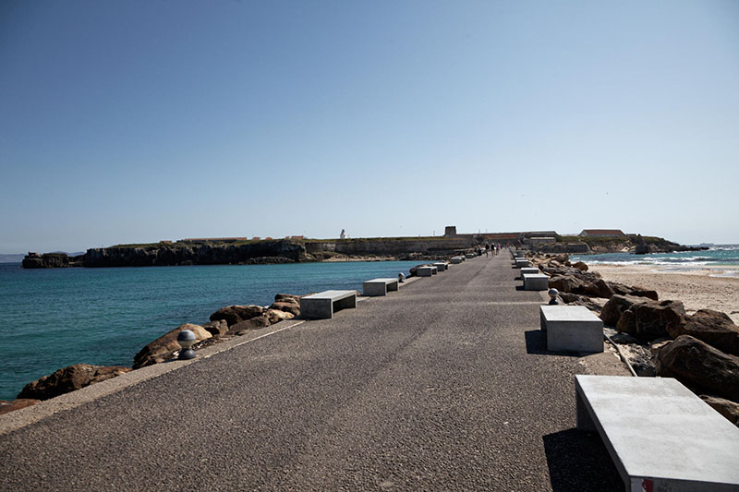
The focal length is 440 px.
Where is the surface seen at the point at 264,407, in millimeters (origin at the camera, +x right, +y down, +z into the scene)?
(-1145, 1766, 4832)

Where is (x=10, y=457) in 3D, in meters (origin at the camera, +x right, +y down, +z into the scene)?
(-3.16, 1.87, 3.90)

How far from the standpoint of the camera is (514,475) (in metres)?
3.29

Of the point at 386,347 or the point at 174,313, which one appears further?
the point at 174,313

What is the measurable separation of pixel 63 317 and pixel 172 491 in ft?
91.8

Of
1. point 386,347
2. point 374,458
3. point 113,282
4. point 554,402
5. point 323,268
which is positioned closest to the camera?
point 374,458

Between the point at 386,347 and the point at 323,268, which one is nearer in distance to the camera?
the point at 386,347

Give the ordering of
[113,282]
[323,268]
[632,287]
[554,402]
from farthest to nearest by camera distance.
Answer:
[323,268]
[113,282]
[632,287]
[554,402]

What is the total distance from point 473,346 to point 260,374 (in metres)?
3.45

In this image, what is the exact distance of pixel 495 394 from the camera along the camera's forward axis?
5.00 m

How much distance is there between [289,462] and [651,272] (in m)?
42.3

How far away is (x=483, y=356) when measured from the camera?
6.64 meters

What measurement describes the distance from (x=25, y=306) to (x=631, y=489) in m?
41.1

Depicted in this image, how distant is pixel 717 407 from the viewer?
4484mm

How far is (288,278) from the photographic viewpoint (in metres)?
52.2

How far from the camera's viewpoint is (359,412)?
181 inches

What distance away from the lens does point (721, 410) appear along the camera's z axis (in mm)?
4457

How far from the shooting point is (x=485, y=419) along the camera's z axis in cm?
431

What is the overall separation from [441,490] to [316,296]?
8437 millimetres

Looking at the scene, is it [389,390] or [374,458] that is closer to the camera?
[374,458]

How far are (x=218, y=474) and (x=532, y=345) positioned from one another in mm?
5406

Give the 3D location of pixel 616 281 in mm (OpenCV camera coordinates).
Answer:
(16281, 2313, 29141)

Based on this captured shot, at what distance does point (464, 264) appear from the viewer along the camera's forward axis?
113ft
